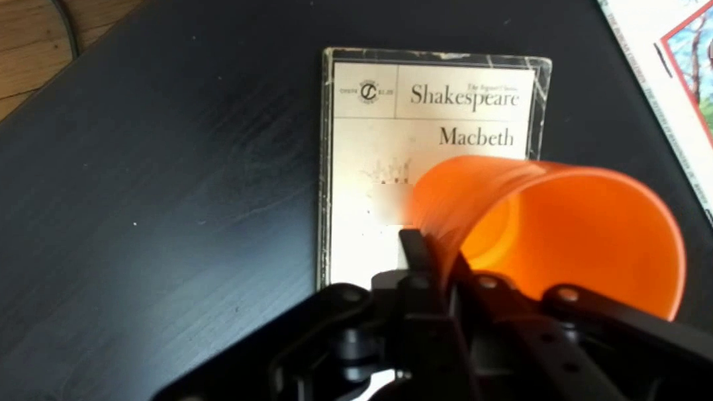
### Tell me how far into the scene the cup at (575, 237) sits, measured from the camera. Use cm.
That's 19.0 cm.

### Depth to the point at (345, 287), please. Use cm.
Around 12.1 cm.

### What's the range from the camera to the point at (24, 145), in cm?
Somewhere near 20.9 cm.

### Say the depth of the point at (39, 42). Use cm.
That's 62.5 cm.

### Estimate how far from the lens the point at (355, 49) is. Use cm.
It's roughly 21.9 cm from the lens.

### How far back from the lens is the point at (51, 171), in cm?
That's 21.3 cm.

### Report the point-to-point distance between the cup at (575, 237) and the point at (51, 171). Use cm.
Somewhere around 22.4 cm.

